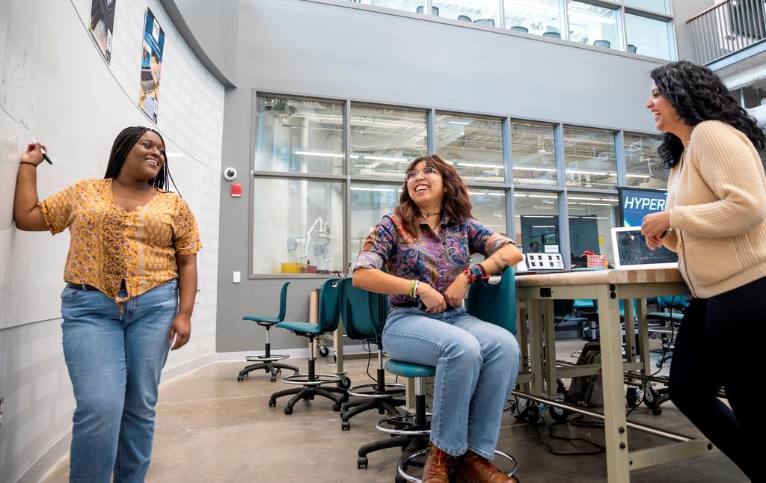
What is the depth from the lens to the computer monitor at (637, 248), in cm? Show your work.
Edges: (612, 258), (677, 255)
Actual size across the view ≈ 24.8 cm
Size in the image = √((677 − 612)² + (258 − 255)²) = 65 px
Focal length ≈ 450 px
Distance = focal length × actual size / size in the image = 450 × 24.8 / 65 = 171.7 cm
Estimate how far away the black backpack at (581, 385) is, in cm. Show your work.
Edges: (588, 341), (588, 407)
Actual size across the view ≈ 35.7 cm
Size in the image = 407 − 341 = 66 px
Distance = focal length × actual size / size in the image = 450 × 35.7 / 66 = 243.4 cm
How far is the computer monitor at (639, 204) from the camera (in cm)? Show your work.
Edges: (619, 206), (665, 206)
Actual size across the view ≈ 22.3 cm
Size in the image = 665 − 619 = 46 px
Distance = focal length × actual size / size in the image = 450 × 22.3 / 46 = 218.2 cm
